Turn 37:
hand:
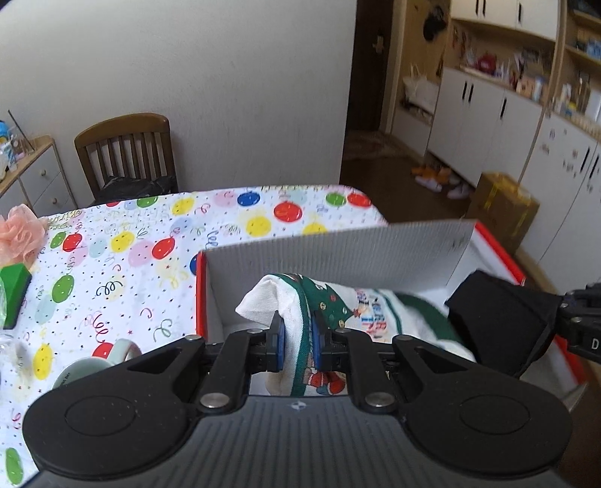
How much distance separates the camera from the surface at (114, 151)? 36 in
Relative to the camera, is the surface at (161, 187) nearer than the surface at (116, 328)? No
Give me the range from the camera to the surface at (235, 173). 46 in
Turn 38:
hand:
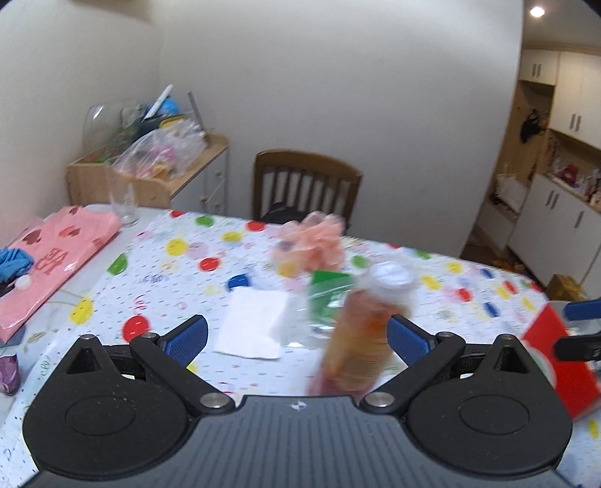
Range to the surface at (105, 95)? 25 in
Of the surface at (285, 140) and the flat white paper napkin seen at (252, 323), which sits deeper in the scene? The surface at (285, 140)
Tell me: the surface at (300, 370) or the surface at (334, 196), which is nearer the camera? The surface at (300, 370)
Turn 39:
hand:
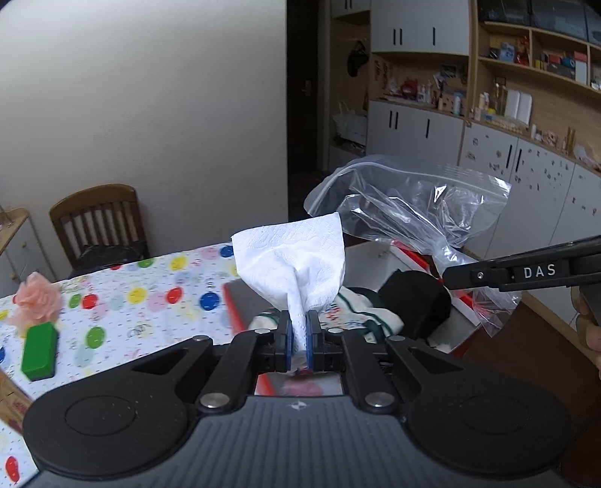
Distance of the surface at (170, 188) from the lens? 44 in
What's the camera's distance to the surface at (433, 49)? 56 in
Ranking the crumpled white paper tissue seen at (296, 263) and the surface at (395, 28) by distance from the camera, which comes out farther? The surface at (395, 28)
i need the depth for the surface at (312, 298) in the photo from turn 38 16 in
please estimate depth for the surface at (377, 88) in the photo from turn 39 85 in
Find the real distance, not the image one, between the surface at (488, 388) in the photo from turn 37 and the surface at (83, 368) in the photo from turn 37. 10 in
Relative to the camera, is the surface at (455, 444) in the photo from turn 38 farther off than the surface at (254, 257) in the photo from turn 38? No
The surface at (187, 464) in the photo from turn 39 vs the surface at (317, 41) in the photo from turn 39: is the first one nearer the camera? Yes
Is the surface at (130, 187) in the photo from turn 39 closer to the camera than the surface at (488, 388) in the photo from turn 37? No
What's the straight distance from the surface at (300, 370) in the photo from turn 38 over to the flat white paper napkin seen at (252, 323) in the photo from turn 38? 4 in
